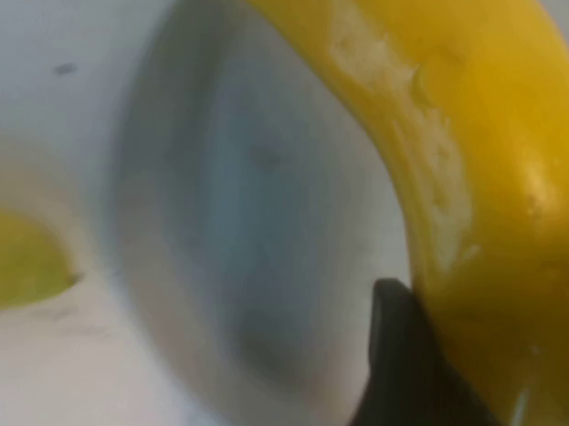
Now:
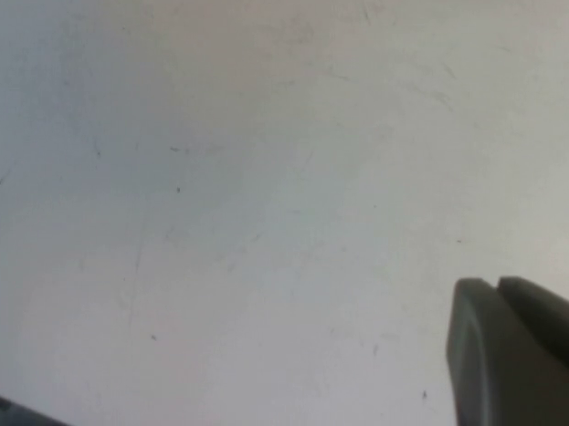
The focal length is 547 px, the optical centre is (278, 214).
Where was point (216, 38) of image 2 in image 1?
out of view
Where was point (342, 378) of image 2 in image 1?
out of view
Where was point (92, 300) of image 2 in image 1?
out of view
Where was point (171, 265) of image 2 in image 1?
out of view
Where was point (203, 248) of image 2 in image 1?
out of view
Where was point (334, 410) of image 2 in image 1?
out of view
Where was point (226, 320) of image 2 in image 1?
out of view
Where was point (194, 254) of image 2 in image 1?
out of view
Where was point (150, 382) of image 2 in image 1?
out of view
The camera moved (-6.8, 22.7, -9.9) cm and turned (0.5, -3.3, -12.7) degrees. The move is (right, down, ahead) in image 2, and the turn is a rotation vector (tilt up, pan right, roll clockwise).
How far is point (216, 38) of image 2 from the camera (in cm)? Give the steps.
In image 1: out of view, so can't triangulate
Depth by eye: about 31.0 cm
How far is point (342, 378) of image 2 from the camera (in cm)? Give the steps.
In image 1: out of view, so can't triangulate
Depth by eye: about 31.3 cm
